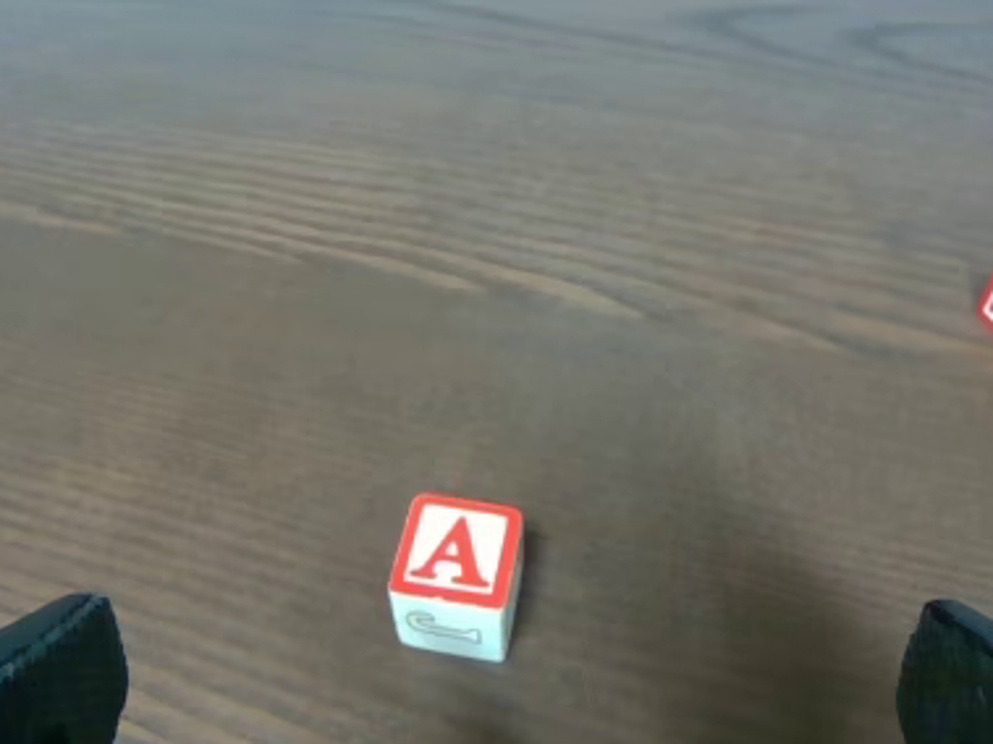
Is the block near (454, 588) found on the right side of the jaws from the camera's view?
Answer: no
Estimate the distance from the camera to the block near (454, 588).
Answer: about 212mm
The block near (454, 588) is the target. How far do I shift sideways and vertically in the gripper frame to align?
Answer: left 12mm, down 76mm
